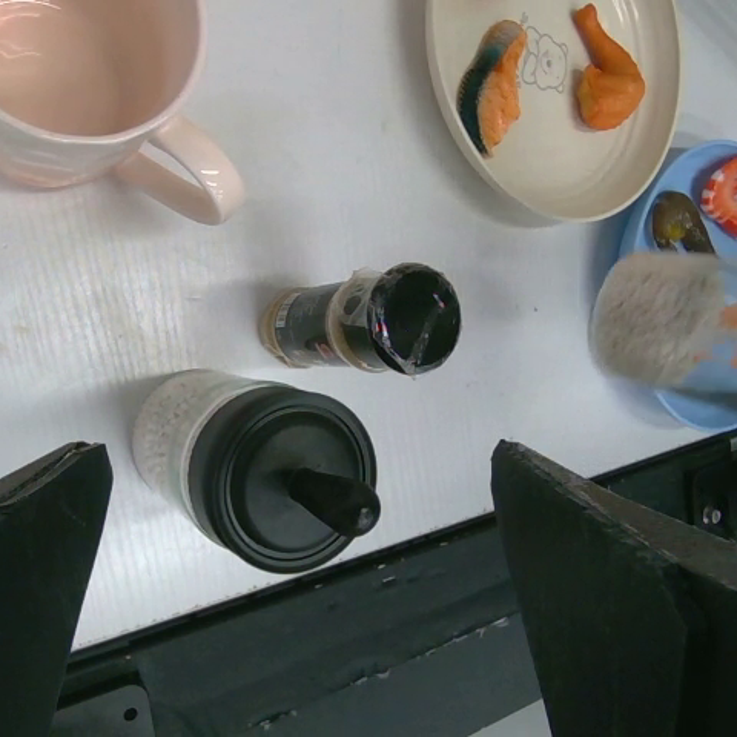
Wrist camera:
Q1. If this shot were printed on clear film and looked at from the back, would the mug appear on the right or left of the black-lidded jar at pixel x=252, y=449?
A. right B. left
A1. A

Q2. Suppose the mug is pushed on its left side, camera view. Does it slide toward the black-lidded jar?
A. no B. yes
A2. B

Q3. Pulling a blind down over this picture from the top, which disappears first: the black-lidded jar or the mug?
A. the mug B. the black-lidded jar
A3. A

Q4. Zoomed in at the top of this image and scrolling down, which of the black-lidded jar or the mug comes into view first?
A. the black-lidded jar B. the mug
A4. B

